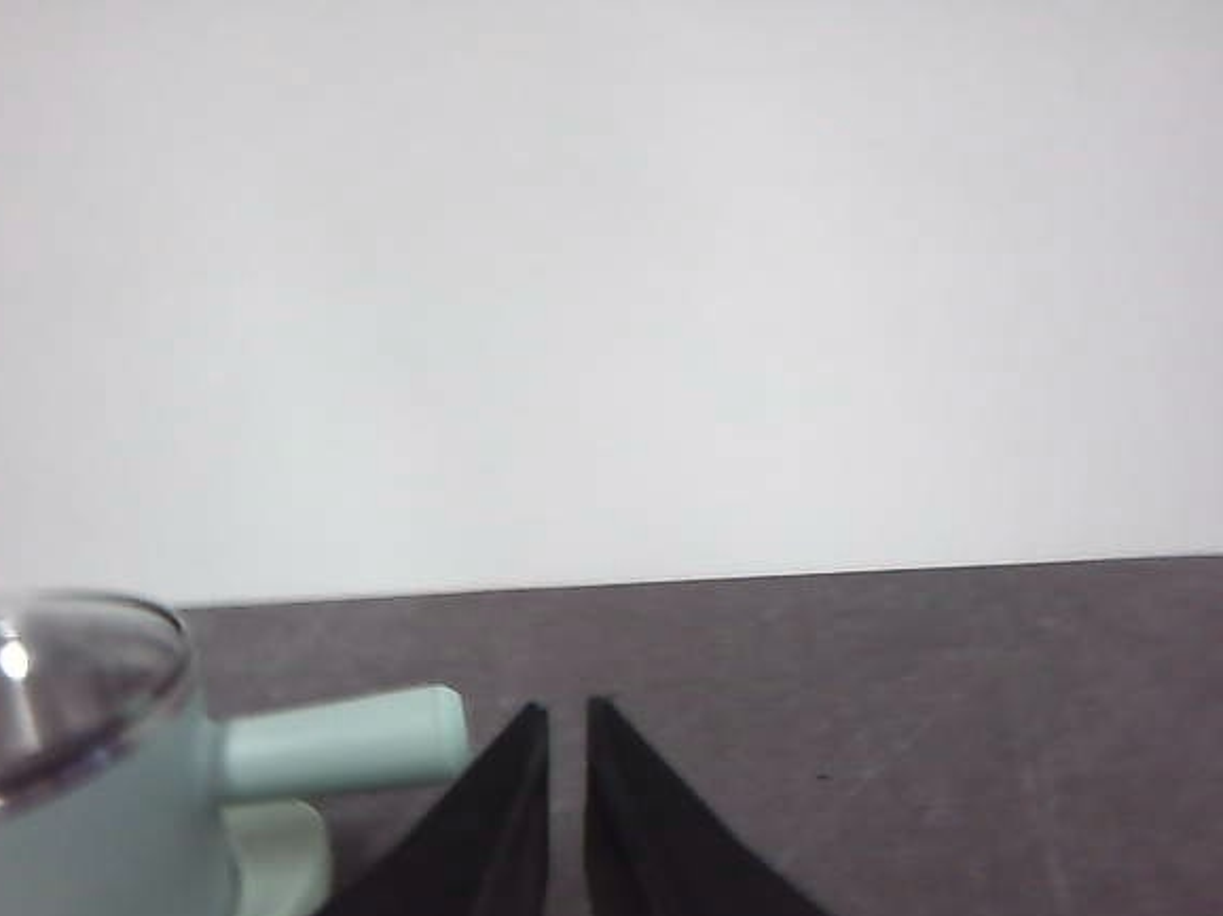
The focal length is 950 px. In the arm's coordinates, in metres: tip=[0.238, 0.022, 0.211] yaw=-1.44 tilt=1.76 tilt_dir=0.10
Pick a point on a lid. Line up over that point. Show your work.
Lid: at (3, 703)
Where the gripper would land: below the image
Gap right in the image ≈ -0.187 m
Gap up in the image ≈ 0.175 m
Image right, in the arm's axes = (cos(yaw), sin(yaw)) = (cos(-1.44), sin(-1.44)) = (0.130, -0.991)
Image up, in the arm's axes = (-sin(yaw), cos(yaw)) = (0.991, 0.130)
Move = gap right × image right + gap up × image up = -0.187 × (0.130, -0.991) + 0.175 × (0.991, 0.130) = (0.149, 0.208) m
Goal = tip + move = (0.238, 0.022) + (0.149, 0.208) = (0.387, 0.230) m
Length of the move = √(0.149² + 0.208²) = 0.256 m
Already lined up (within 0.02 m)? 0.256 ≥ 0.02, so no
